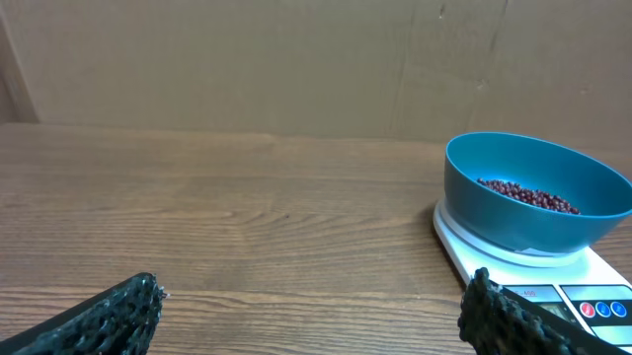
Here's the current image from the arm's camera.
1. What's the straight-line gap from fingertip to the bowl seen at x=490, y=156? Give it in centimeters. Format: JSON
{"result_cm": 37.6}
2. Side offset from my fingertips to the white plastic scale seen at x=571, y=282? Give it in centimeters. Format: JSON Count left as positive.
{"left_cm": -23.8}
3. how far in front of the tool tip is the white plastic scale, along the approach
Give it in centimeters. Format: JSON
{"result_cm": 15.4}
